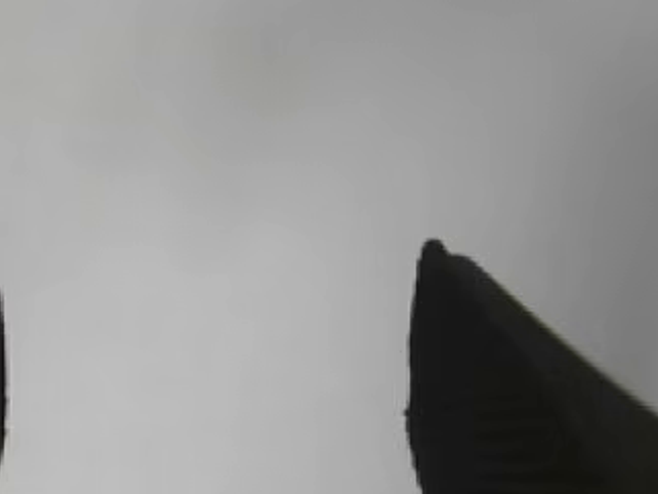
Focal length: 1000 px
- depth to the surface at (390, 240): 274 millimetres.
- 3D dist the surface at (175, 257) to the surface at (390, 240): 58 millimetres.
- direct distance the surface at (85, 101)–the surface at (199, 83): 31 millimetres.
- camera depth of the surface at (374, 222): 272 millimetres.
- camera range to the surface at (175, 257): 268 millimetres.
- Euclidean the surface at (138, 128)–the surface at (183, 404): 75 millimetres.
